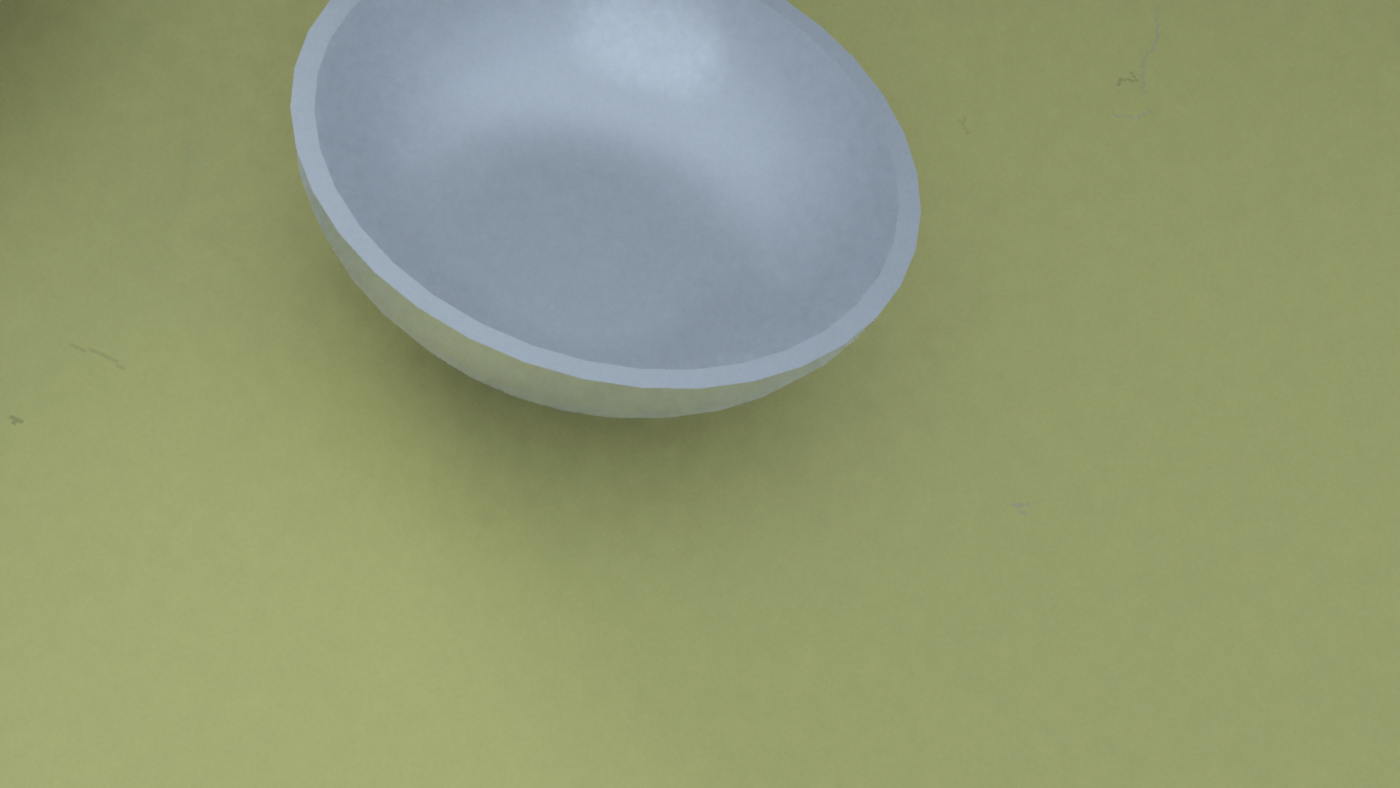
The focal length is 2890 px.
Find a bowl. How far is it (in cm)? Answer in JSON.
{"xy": [607, 191], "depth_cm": 39.7}
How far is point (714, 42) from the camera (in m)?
0.404
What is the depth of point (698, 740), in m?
0.347
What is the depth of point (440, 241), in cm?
38.3
